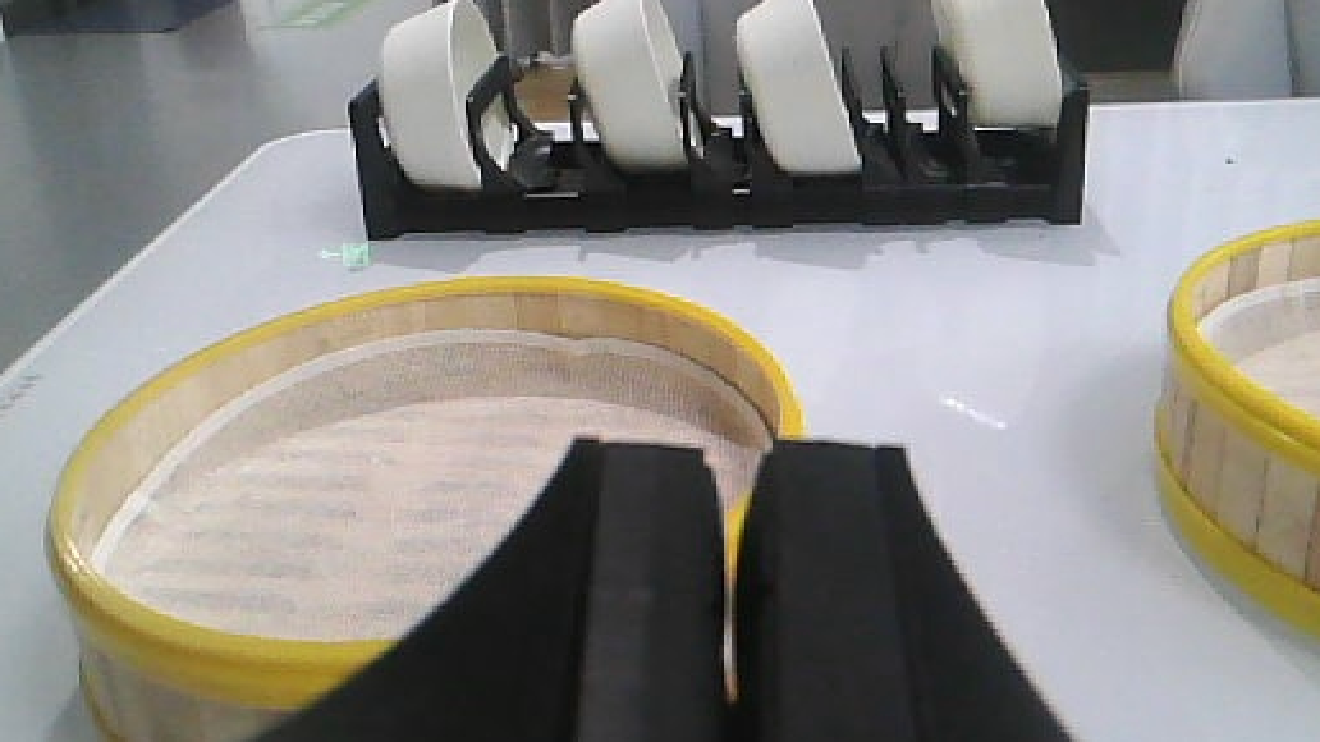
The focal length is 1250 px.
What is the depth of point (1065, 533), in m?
0.434
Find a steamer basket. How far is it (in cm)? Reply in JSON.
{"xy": [285, 433], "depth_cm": 45.9}
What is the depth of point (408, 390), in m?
0.482
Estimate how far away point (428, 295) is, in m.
0.486
